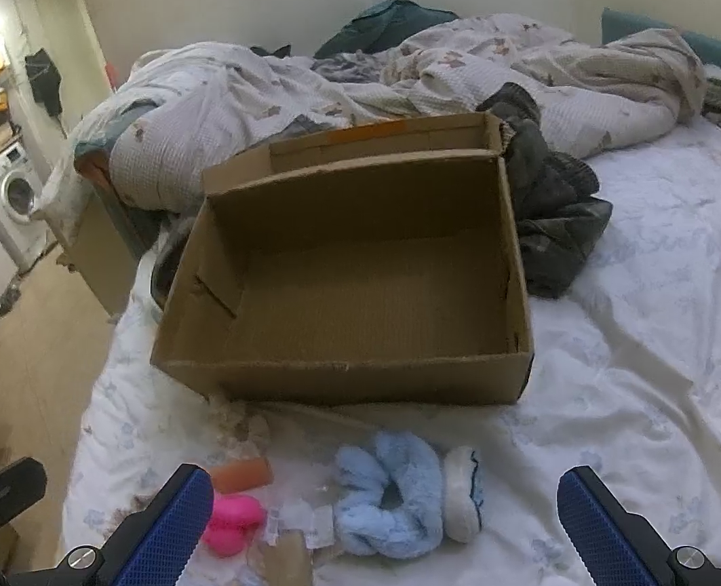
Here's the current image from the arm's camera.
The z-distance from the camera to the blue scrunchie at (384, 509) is 24.9 cm.
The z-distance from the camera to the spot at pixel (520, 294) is 25.7 cm.
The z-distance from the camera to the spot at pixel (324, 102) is 80.6 cm.
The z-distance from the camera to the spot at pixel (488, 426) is 27.1 cm.
